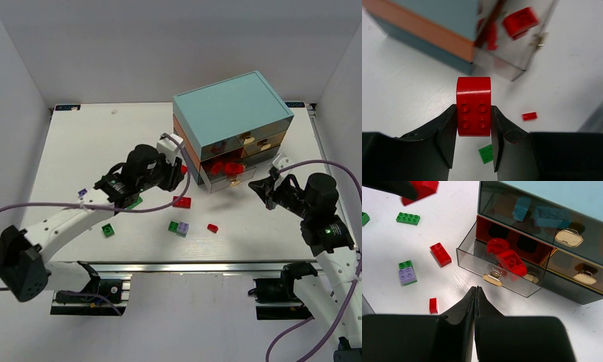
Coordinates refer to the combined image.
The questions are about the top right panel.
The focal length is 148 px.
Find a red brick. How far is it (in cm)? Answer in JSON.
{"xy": [473, 96], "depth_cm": 13.3}
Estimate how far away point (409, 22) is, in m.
0.24
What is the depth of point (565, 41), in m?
0.41
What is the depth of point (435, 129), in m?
0.08
